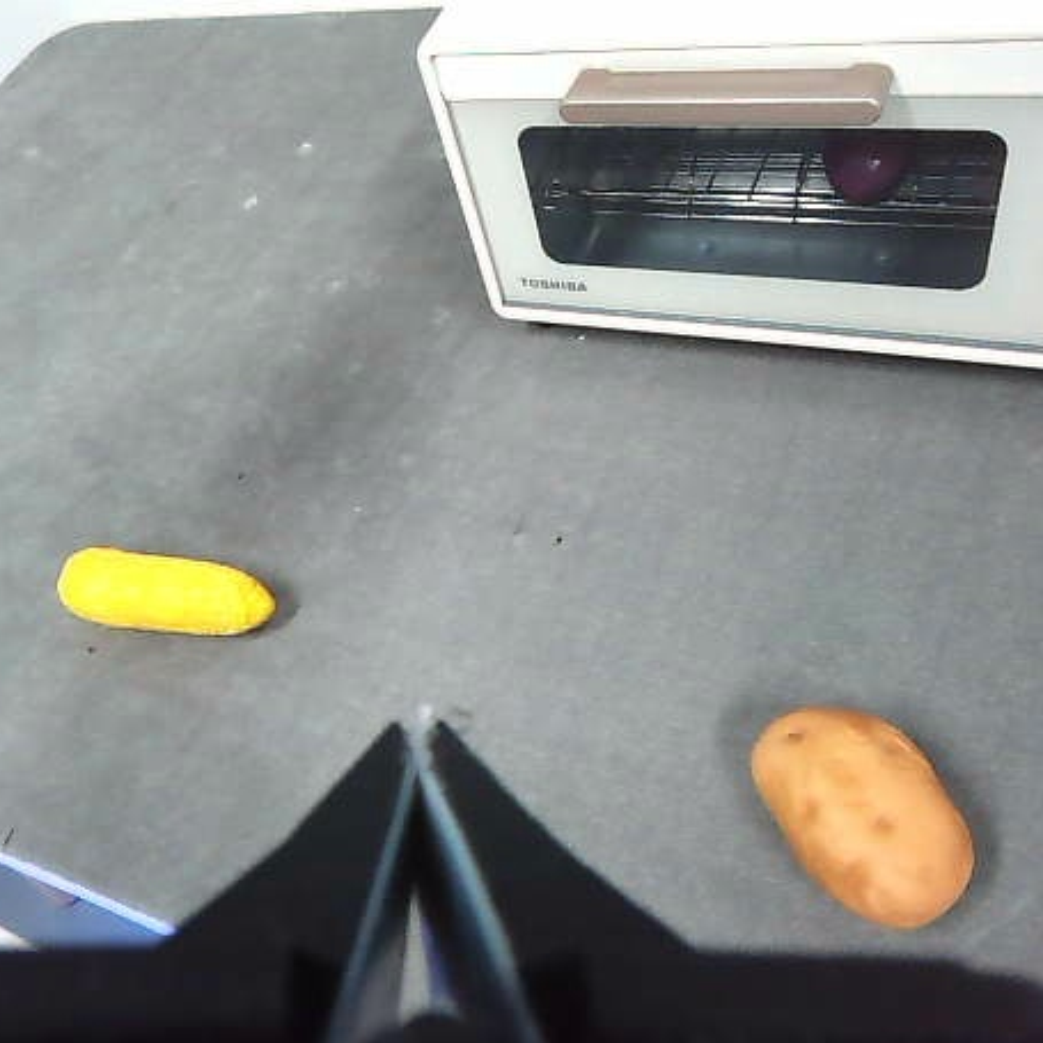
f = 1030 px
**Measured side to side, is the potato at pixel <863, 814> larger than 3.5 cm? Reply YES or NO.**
YES.

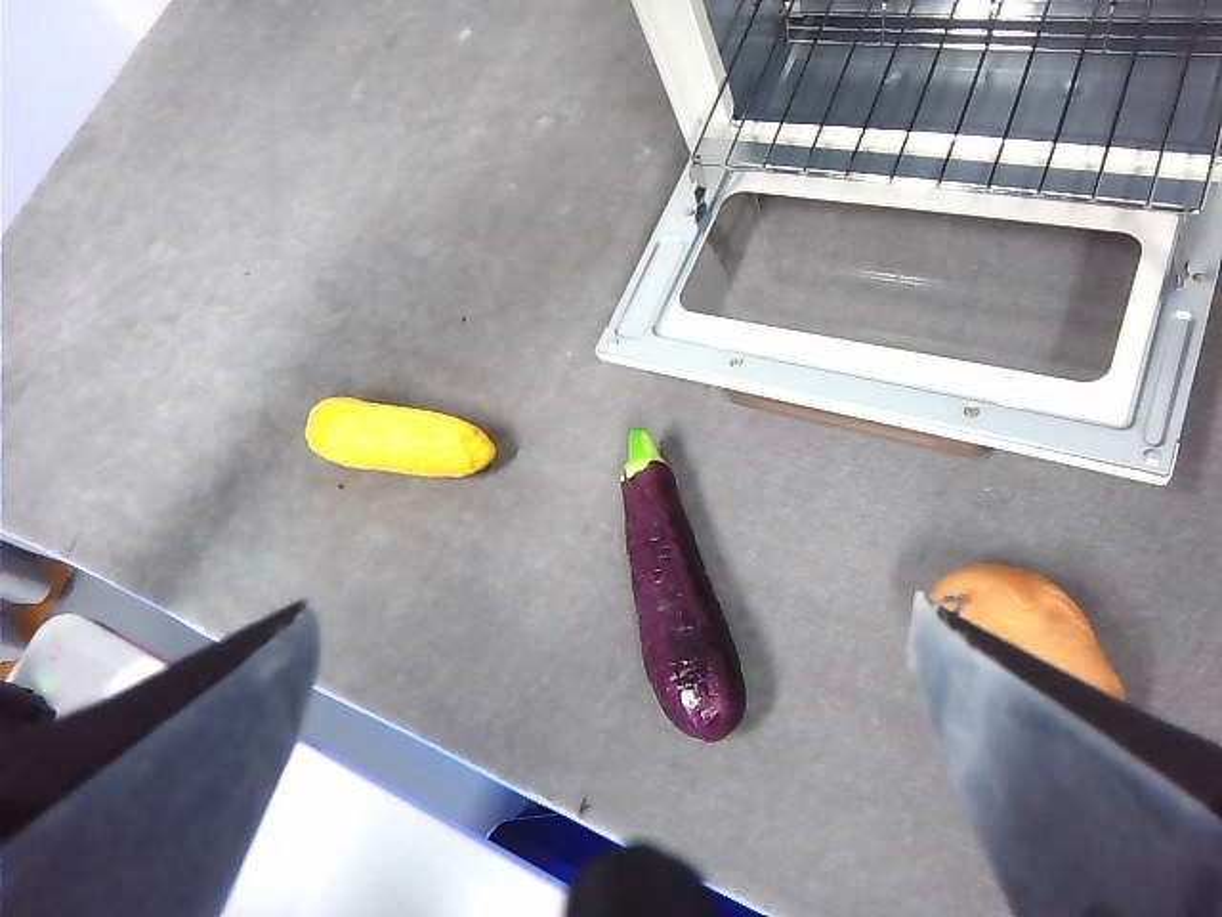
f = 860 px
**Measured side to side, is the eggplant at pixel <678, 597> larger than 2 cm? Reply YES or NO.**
YES.

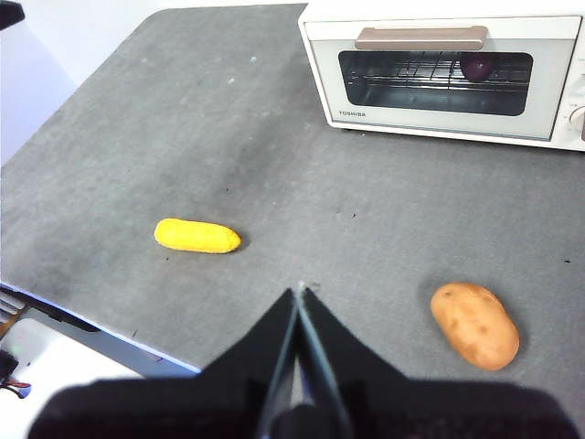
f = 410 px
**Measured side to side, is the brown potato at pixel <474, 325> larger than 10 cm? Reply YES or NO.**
NO.

